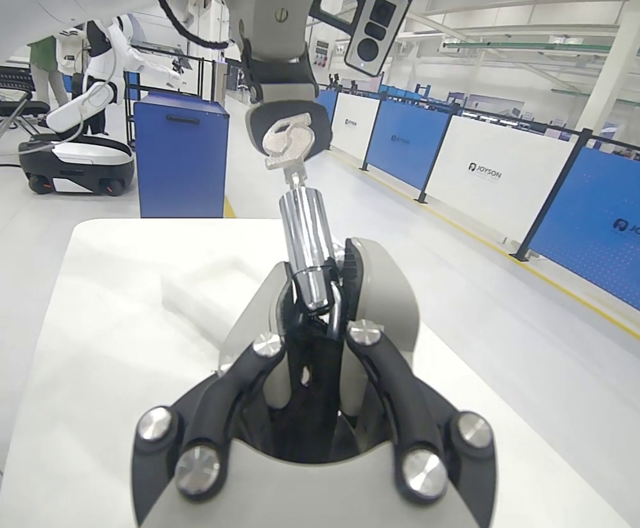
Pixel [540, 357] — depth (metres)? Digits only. 1.721
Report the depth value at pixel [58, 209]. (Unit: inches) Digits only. 80.9
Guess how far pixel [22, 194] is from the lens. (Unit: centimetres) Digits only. 212.3
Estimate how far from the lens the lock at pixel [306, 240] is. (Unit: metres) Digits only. 0.114
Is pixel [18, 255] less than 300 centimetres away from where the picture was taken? Yes
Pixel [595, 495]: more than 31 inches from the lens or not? No
